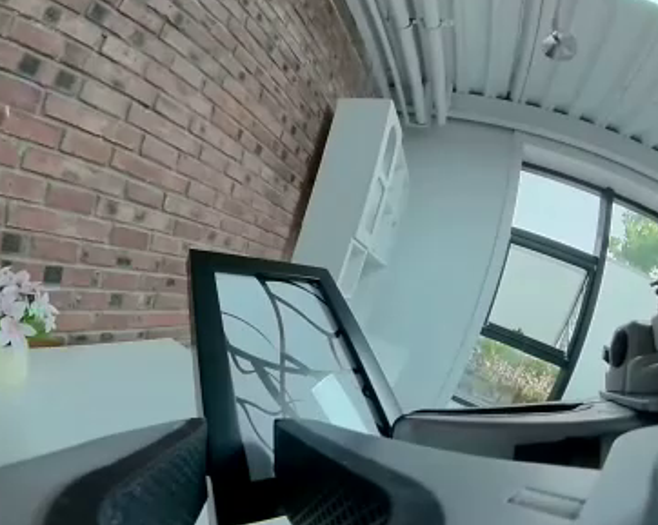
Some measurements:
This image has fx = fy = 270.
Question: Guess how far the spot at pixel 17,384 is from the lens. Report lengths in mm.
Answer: roughly 234 millimetres

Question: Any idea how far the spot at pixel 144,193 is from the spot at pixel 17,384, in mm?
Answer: roughly 511 millimetres

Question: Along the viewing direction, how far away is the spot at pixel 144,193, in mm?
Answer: roughly 563 millimetres

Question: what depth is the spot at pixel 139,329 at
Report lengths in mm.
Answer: roughly 629 millimetres

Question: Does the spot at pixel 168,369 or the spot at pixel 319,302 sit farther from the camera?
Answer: the spot at pixel 168,369

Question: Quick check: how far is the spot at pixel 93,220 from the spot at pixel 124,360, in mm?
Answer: roughly 340 millimetres

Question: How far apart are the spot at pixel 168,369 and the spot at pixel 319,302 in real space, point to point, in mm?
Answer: roughly 562 millimetres

